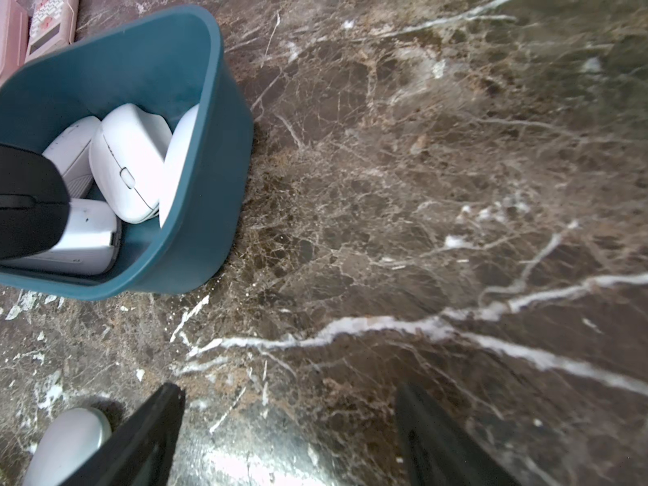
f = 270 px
my fingertips and the white mouse seen at column 129, row 144, less than 100 millimetres apart? no
Determine the axial distance between the fingertips and the dark teal storage box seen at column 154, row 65. Give it in millimeters. No need to be exact. Leave out the unit. 169
Give me the side offset to the dark teal storage box, measured from the fingertips. Give it in millimeters. No need to be exact. left: 97
In the camera on the hand, the dark teal storage box is how much up or down from the gripper center line in millimeters? No need to be exact. up: 108
